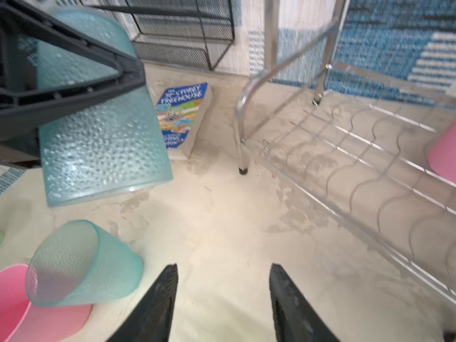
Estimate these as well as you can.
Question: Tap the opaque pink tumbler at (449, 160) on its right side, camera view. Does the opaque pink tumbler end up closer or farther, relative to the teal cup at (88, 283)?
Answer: Closer.

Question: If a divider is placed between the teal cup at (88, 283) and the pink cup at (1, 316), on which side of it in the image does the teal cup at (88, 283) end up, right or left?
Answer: Right.

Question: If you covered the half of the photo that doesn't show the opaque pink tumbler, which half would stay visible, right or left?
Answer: Right.

